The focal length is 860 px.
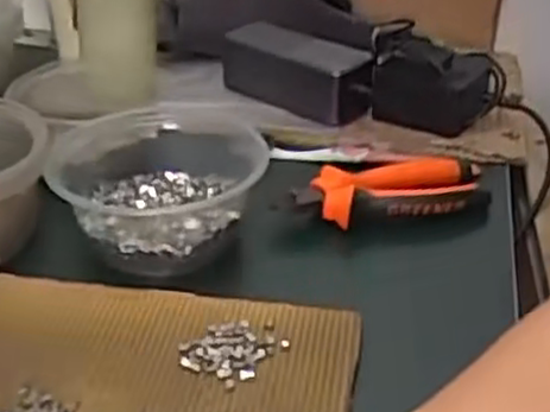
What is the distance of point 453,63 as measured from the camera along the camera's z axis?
2.190 ft

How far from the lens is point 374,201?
22.01 inches

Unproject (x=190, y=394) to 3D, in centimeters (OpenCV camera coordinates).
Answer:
(-4.2, 9.5, 43.4)

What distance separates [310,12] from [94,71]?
191mm

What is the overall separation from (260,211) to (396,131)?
153mm

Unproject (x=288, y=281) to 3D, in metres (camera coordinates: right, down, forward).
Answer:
(0.009, 0.052, 0.587)

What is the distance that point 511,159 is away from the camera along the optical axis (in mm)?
643

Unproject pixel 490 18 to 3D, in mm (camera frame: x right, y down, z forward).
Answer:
(208, -181, 828)

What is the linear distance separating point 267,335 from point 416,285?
18.1 centimetres

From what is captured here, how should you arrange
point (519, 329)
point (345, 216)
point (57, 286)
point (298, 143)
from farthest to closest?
point (298, 143) > point (345, 216) > point (57, 286) > point (519, 329)

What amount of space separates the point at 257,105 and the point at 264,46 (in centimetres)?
4.9

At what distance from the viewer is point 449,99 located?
25.97 inches

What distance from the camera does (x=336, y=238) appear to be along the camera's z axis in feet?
1.871

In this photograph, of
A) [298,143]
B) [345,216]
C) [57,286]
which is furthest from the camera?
[298,143]

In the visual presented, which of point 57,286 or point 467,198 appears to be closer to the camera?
point 57,286

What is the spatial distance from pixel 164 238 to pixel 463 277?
229mm

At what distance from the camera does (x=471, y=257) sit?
613 millimetres

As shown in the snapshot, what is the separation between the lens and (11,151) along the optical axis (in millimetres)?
570

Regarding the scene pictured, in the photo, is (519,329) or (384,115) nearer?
(519,329)

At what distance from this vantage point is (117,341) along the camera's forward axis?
474mm

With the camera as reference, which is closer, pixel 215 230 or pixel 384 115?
pixel 215 230

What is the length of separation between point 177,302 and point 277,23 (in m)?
0.328

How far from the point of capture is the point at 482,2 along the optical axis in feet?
2.639
